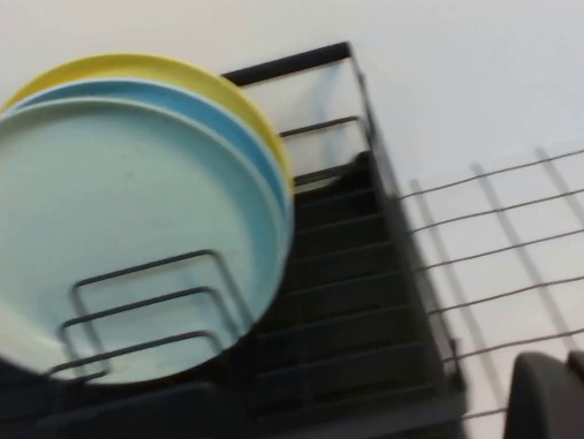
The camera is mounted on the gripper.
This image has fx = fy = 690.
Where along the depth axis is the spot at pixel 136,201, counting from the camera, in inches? approximately 14.3 in
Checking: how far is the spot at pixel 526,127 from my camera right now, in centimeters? approximately 51.6 cm
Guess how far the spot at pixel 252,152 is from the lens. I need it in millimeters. approximately 348 mm
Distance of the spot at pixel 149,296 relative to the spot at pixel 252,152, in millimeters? approximately 110 mm
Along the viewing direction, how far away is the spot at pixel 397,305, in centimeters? approximately 43.4 cm
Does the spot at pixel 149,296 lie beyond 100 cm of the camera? no
